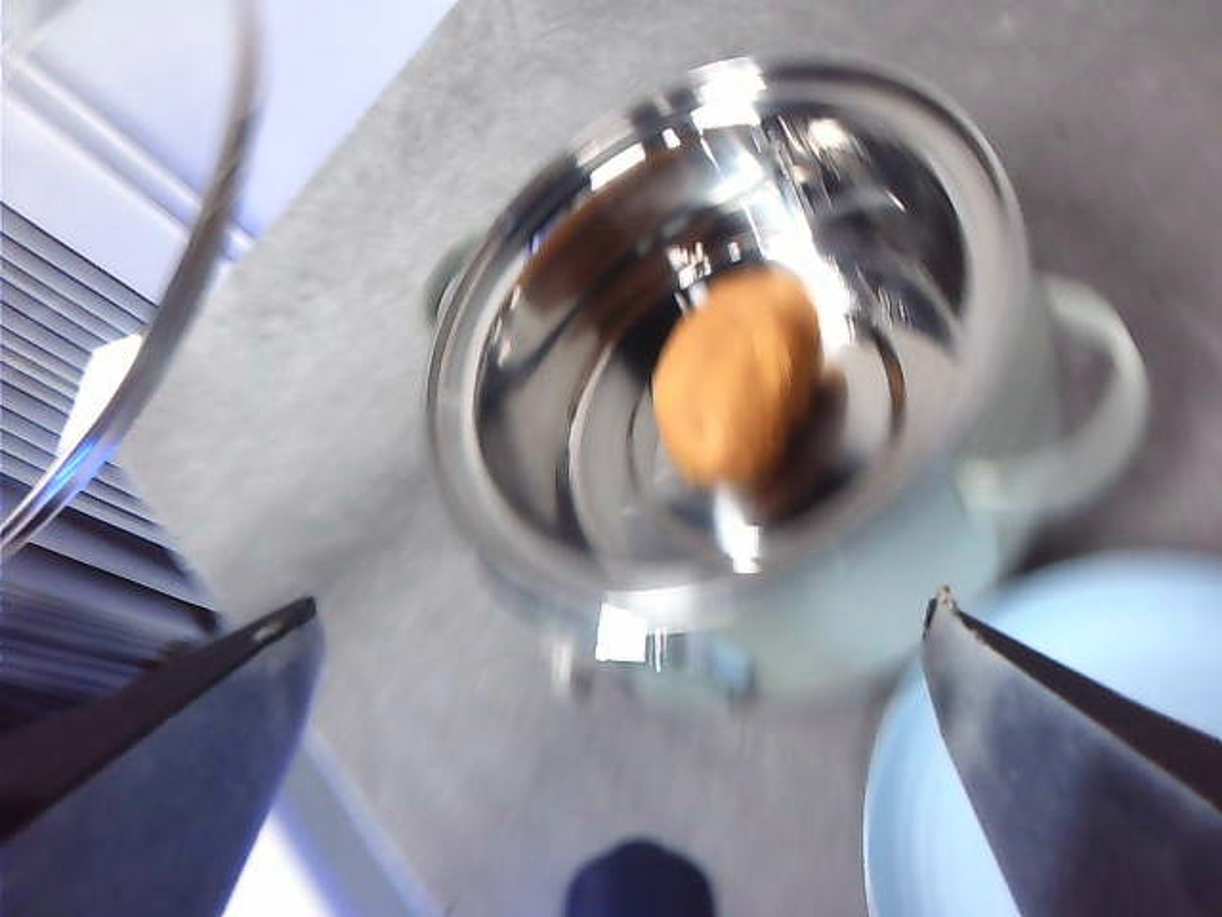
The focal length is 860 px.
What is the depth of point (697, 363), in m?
0.351
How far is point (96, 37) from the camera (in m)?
1.102
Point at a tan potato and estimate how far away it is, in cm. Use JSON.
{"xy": [737, 371], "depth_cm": 34.4}
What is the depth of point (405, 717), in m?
0.465
